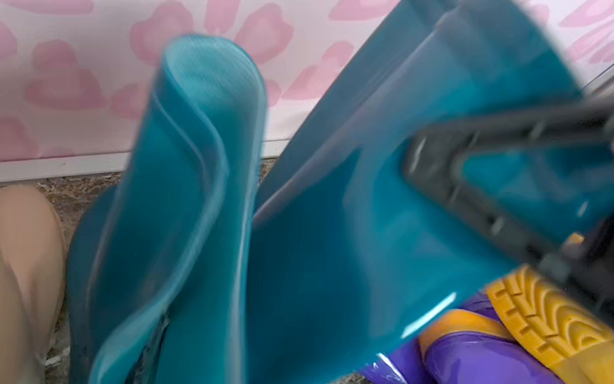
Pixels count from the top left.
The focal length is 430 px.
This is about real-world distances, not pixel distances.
The distance from pixel [390, 142] to pixel [286, 68] is 33 cm.
Pixel [582, 194] has a depth from the camera of 14 cm.
The depth at pixel [57, 147] is 41 cm.
In this image, the depth of pixel [431, 365] is roughly 39 cm.
